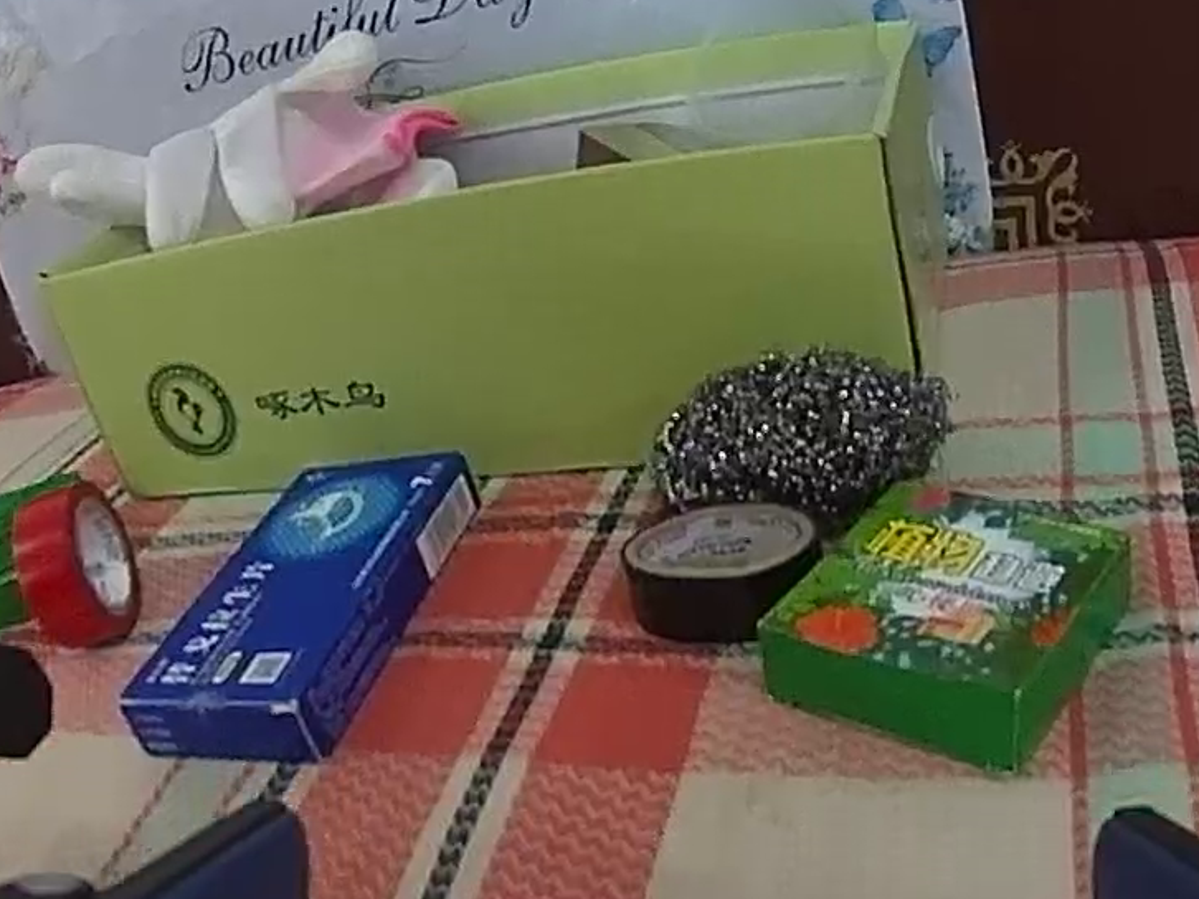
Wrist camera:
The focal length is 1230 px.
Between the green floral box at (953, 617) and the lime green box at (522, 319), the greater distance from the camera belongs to the lime green box.
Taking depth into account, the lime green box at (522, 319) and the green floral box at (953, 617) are 153 mm apart.
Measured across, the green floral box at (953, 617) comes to 62 mm.
